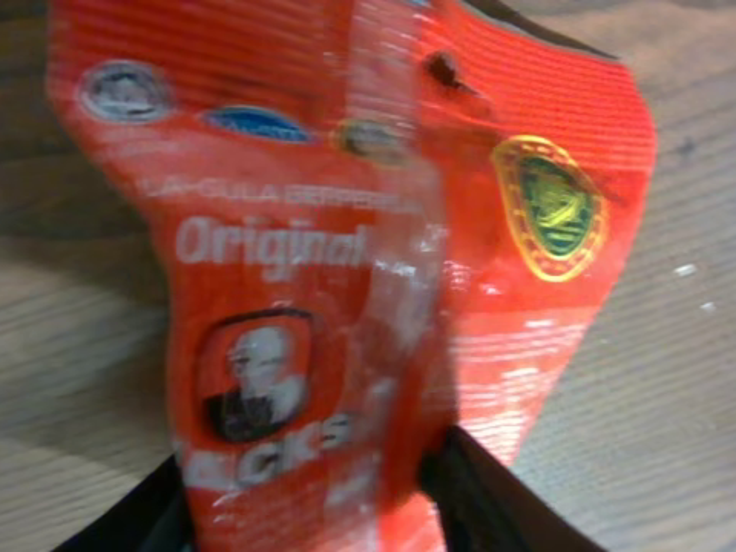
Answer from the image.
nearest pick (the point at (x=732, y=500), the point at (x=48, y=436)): The point at (x=48, y=436).
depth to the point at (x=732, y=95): 5.1 inches.
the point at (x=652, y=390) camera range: 6.5 inches.
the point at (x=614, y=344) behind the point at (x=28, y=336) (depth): 1.8 inches.
